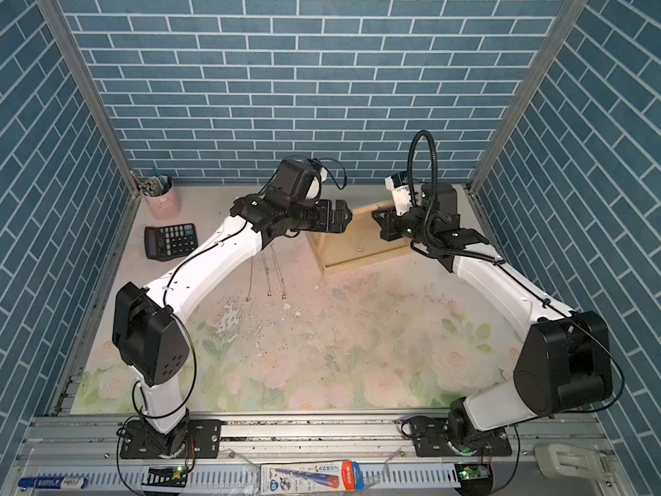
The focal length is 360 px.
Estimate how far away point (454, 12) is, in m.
0.84
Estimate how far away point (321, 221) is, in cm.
70.4
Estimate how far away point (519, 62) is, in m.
0.94
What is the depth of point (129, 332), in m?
0.50
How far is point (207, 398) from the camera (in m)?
0.81
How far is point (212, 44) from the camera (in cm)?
89.2
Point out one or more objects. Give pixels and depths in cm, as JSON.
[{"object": "black desk calculator", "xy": [162, 242], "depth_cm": 105.0}, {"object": "aluminium base rail", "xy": [224, 458], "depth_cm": 73.1}, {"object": "pens in pink cup", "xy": [153, 186], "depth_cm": 98.9}, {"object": "white plastic bracket", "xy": [555, 461], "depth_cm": 69.3}, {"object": "pink pen holder cup", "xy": [167, 206], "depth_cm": 107.7}]
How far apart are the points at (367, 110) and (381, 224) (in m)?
0.39
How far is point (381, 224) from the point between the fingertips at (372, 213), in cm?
4.7
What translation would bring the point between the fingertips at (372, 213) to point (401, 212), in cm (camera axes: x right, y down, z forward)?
4.2, -0.1, -9.4
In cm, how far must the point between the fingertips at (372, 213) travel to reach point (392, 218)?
10.7
